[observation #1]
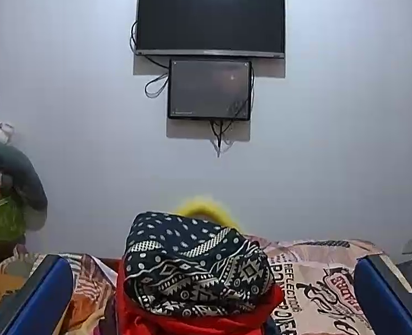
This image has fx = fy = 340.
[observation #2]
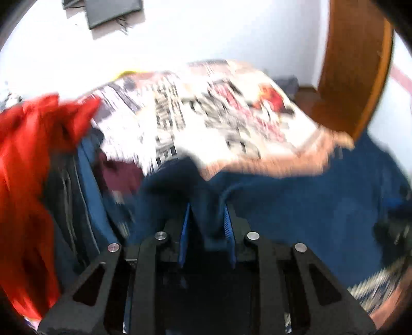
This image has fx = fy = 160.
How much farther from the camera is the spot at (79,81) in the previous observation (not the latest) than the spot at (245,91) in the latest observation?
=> 1.17 m.
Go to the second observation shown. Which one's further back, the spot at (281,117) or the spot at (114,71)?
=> The spot at (114,71).
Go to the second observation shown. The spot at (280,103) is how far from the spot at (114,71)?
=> 1.10 m.
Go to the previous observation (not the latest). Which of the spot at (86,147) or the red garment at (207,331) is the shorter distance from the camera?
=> The red garment at (207,331).
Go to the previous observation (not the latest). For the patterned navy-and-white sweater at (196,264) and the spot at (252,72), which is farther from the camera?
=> The spot at (252,72).
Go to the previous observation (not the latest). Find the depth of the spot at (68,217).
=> 1.70 m.
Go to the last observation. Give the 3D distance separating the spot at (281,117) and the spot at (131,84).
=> 0.47 m.
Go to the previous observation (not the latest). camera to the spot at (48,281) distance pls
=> 0.09 m.
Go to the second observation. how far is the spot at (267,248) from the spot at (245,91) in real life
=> 0.47 m.
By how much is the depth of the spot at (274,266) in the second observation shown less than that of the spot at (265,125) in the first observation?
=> 1.57 m.
